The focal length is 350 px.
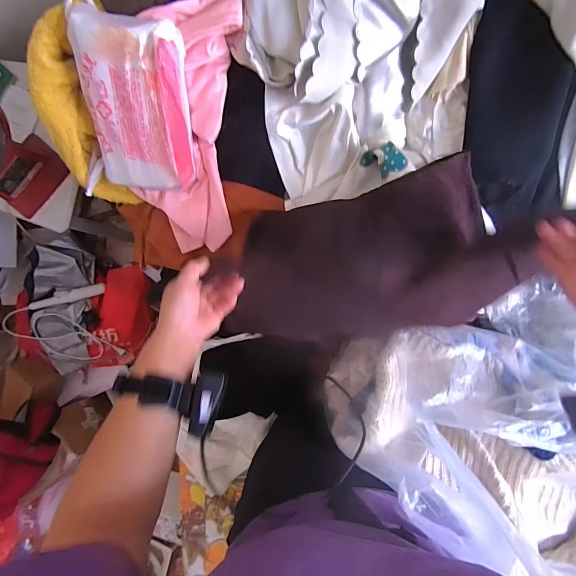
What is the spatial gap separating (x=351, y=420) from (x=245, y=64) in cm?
57.6

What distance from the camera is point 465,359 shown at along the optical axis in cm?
48.9

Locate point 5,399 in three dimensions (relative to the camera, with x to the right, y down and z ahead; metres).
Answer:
(-0.978, 0.389, 1.224)

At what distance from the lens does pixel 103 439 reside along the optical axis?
1.104ft

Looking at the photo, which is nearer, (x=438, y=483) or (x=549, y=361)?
(x=438, y=483)

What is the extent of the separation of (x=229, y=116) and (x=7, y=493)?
1222 mm

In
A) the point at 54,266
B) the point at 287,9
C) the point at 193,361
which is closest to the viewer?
the point at 193,361

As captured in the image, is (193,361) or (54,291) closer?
(193,361)

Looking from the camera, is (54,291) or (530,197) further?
(54,291)

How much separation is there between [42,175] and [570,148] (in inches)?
45.34

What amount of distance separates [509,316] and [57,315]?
128.9cm

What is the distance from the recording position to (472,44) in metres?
0.473

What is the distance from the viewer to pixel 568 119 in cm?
47.3

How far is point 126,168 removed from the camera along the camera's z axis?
1.990ft

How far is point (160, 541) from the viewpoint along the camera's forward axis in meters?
1.070

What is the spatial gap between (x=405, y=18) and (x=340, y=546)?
586 millimetres

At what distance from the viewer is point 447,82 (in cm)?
50.3

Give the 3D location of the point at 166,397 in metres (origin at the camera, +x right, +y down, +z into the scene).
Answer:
(-0.127, 0.115, 0.364)

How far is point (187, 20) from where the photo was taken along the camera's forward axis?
0.524 meters

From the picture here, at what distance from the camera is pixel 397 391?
520mm

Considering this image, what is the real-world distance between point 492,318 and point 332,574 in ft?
1.753

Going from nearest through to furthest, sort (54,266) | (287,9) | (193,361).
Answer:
(193,361)
(287,9)
(54,266)

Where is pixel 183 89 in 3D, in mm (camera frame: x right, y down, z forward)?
(-164, -314, 561)
